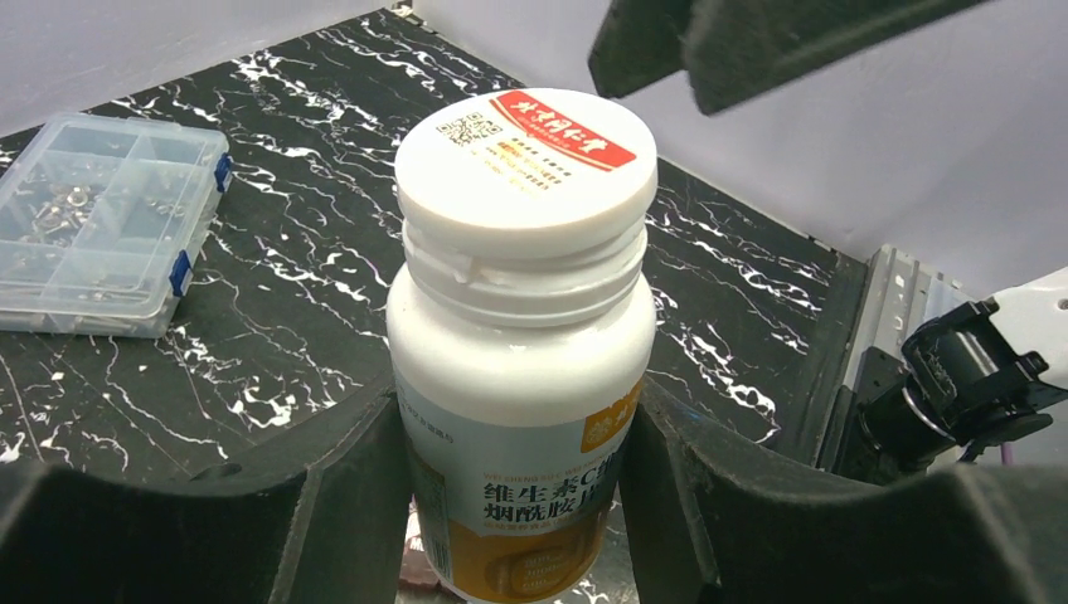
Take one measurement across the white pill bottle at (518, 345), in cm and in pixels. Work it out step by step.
Physical span ~ 4.3 cm
Endpoints: (390, 344), (650, 347)
Span in pixels = sqrt((650 - 390)**2 + (347 - 344)**2) = 260 px
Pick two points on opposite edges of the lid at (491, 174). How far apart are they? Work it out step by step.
Physical span ~ 3.6 cm
Endpoints: (396, 174), (655, 174)
Span in pixels = 655 - 396 = 259 px
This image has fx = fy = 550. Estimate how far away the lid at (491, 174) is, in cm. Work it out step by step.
Distance from the camera = focal length * physical span / span in pixels = 550 * 3.6 / 259 = 7.6 cm
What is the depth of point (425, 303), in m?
0.086
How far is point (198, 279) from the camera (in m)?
0.431
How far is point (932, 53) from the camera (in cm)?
52.7
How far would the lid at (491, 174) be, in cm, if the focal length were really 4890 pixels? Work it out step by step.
Distance from the camera = focal length * physical span / span in pixels = 4890 * 3.6 / 259 = 68.0 cm
